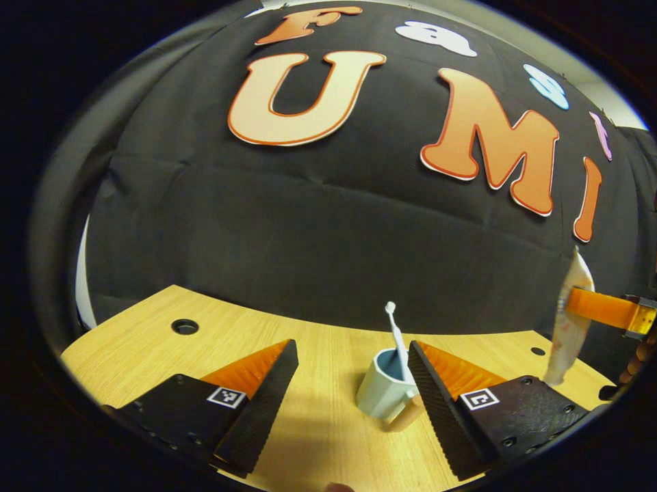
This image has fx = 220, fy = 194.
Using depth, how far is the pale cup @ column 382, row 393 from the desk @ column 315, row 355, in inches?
Roughly 7.5in.
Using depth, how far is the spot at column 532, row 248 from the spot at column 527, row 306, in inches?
Roughly 8.8in.
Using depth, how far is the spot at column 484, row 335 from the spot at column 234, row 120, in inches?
Roughly 34.6in.
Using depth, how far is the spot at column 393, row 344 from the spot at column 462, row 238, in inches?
Roughly 11.9in.
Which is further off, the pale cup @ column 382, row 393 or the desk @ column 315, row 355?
The desk.
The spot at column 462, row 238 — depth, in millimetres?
Roughly 379mm.
